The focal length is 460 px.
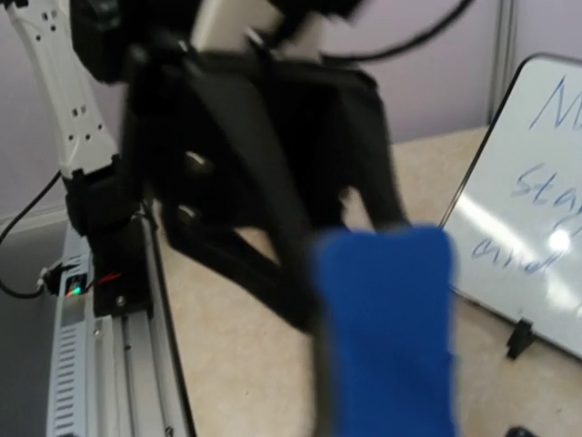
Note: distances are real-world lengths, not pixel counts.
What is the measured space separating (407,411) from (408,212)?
55.8 cm

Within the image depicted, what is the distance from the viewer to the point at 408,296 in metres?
0.110

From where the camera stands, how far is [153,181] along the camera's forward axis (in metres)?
0.160

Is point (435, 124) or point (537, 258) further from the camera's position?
point (435, 124)

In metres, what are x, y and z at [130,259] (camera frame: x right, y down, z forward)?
(-0.194, 0.051, 0.560)

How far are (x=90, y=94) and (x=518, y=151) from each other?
1.523 ft

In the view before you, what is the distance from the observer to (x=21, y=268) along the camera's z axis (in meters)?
0.600

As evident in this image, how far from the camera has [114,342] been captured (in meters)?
0.468

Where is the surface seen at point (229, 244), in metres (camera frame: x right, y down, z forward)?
(-0.018, 0.008, 0.147)

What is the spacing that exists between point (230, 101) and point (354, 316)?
0.071 m

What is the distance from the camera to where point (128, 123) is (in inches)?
5.88

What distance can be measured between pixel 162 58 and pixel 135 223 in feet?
1.458

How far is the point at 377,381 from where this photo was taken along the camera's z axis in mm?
105

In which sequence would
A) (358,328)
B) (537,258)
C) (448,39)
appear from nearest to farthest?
(358,328), (537,258), (448,39)

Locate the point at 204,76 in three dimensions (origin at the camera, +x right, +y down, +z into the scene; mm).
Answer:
(-25, -43, 136)

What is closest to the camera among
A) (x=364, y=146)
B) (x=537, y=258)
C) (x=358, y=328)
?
(x=358, y=328)

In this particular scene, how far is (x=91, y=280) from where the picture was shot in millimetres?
562

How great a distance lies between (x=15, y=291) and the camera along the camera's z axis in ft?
1.821

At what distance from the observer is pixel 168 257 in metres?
0.597

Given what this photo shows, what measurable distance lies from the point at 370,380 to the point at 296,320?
2.6 centimetres

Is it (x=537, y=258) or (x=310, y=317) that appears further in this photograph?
(x=537, y=258)

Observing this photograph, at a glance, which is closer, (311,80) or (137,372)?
(311,80)

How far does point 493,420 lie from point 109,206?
17.29 inches
